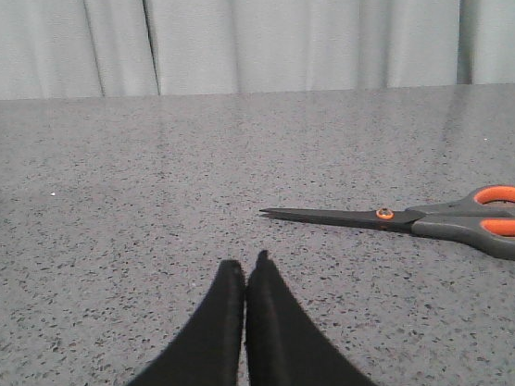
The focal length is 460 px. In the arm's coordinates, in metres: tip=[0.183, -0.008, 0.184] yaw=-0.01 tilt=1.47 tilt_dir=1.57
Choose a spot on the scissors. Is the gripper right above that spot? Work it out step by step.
Scissors: pixel (431, 222)
Going straight down, the gripper lands: below the picture
Error right in the picture ≈ 0.115 m
Error up in the picture ≈ 0.146 m
Picture right, in the arm's axes = (cos(yaw), sin(yaw)) = (cos(-0.01), sin(-0.01)) = (1.000, -0.010)
Picture up, in the arm's axes = (-sin(yaw), cos(yaw)) = (0.010, 1.000)
Move = error right * picture right + error up * picture up = 0.115 * (1.000, -0.010) + 0.146 * (0.010, 1.000) = (0.116, 0.145) m
Target = tip + move = (0.183, -0.008) + (0.116, 0.145) = (0.299, 0.137) m
Length of the move = sqrt(0.116^2 + 0.145^2) = 0.186 m
Lined up (within 0.02 m)? 0.186 >= 0.02, so no
